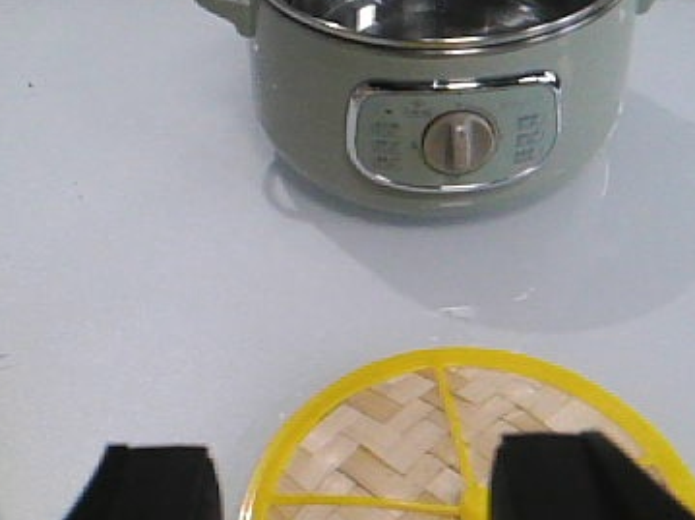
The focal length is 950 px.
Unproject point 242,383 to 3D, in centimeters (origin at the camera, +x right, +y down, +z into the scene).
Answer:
(-5.8, 6.9, 53.2)

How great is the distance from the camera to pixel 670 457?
468 millimetres

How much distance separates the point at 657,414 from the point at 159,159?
36.8 centimetres

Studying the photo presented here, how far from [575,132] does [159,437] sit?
0.296 meters

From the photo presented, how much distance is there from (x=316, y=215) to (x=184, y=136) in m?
0.129

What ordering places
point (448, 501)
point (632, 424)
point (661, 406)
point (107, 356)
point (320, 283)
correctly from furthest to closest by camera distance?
point (320, 283) → point (107, 356) → point (661, 406) → point (632, 424) → point (448, 501)

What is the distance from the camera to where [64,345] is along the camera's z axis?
554 mm

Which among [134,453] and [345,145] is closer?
[134,453]

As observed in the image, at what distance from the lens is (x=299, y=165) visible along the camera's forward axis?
602 mm

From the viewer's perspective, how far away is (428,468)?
451mm

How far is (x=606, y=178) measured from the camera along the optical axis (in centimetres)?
63.9

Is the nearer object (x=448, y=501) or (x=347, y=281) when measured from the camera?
(x=448, y=501)

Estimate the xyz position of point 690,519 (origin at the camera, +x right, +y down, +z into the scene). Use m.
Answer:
(0.032, 0.024, 0.089)

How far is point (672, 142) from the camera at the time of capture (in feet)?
2.170

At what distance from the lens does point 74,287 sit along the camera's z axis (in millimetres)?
585

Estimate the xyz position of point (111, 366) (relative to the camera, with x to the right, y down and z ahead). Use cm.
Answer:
(-13.4, 6.1, 54.2)

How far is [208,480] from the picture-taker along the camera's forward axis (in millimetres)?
105

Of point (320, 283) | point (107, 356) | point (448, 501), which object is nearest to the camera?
point (448, 501)

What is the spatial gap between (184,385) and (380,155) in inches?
6.73

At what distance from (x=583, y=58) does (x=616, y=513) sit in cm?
47.0

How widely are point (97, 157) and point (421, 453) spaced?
1.119ft

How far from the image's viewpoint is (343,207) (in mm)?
627

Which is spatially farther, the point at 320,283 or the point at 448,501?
the point at 320,283
